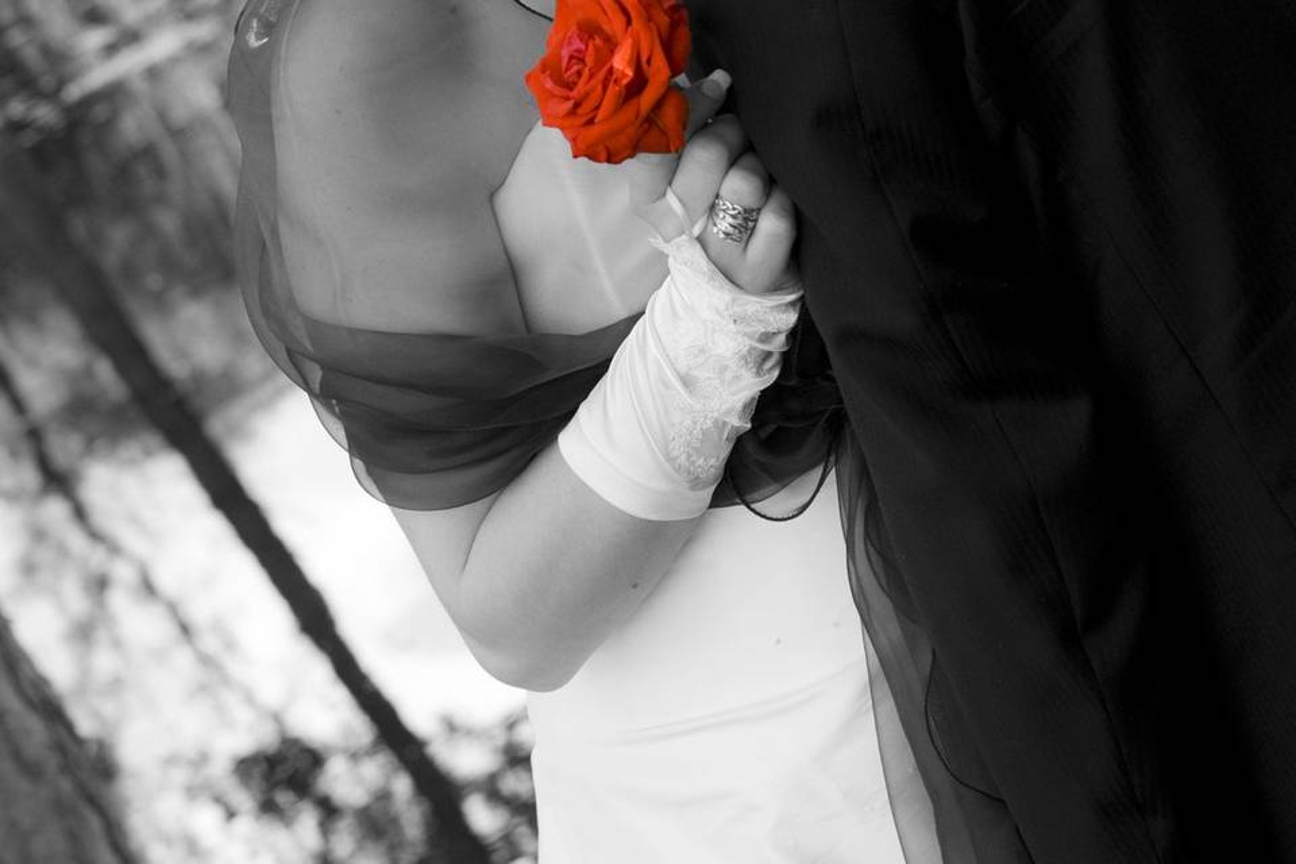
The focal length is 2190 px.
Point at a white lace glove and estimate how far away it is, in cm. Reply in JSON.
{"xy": [679, 389], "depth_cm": 116.6}
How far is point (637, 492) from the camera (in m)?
1.22
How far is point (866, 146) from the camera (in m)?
1.01
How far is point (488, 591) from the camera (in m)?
1.29
